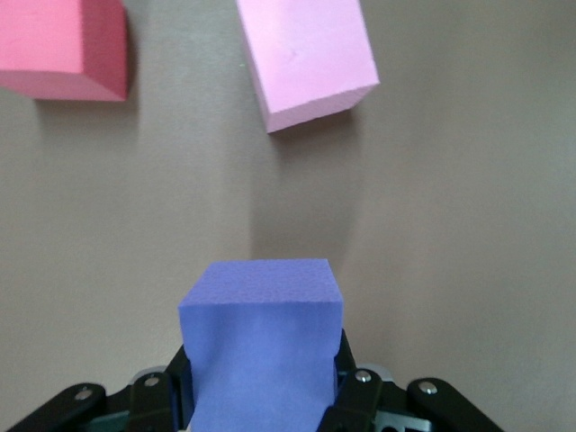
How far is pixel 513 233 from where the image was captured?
0.833ft

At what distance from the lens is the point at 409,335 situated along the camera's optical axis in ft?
0.84

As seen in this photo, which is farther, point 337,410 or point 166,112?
point 166,112

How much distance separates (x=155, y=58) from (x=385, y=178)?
17.3cm

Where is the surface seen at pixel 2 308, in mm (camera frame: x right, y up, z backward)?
(-194, -61, -232)

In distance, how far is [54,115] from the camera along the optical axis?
22.3 cm

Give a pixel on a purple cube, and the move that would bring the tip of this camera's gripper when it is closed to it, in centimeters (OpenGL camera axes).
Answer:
(262,341), offset (0.1, 1.4, 3.7)

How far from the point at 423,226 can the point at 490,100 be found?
0.10 metres

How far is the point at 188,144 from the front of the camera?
0.23 meters

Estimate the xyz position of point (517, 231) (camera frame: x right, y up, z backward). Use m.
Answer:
(0.167, -0.011, -0.254)

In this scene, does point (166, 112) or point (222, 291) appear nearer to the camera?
point (222, 291)

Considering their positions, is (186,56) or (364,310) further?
(364,310)

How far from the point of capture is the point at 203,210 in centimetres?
23.6

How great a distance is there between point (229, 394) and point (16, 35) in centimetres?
19.2

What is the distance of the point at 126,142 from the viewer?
8.96 inches

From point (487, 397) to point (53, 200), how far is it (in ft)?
1.13

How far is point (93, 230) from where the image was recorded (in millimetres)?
231

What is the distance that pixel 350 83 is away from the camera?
0.585 feet
